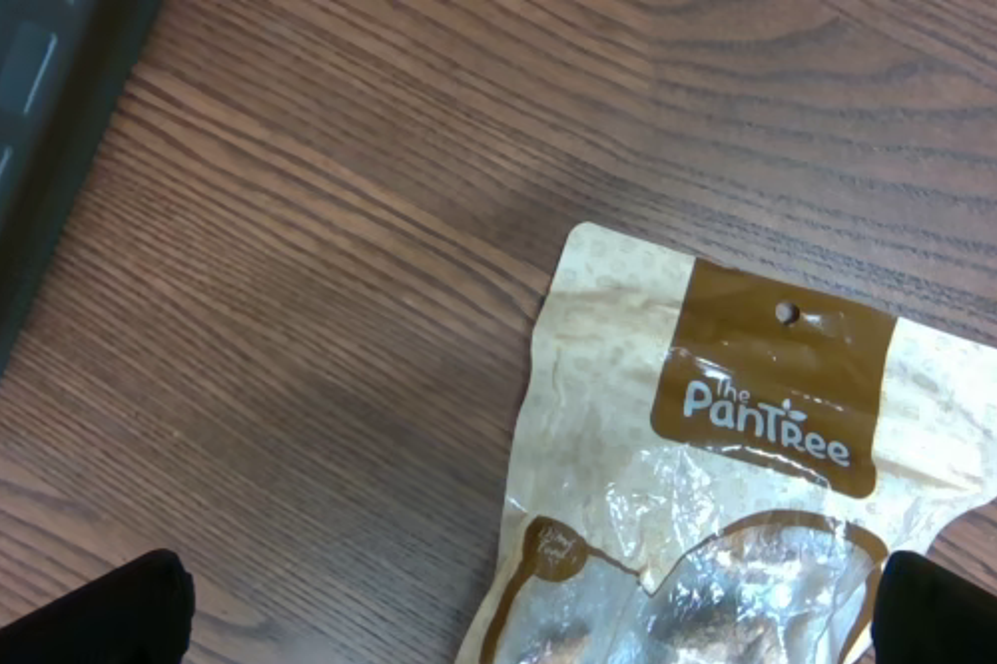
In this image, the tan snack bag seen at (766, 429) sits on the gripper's right.
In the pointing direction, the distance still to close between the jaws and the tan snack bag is 3.9 inches.
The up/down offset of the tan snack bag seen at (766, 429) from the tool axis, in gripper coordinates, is 1.3 inches down.
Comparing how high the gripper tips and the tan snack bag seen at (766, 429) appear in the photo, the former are lower.
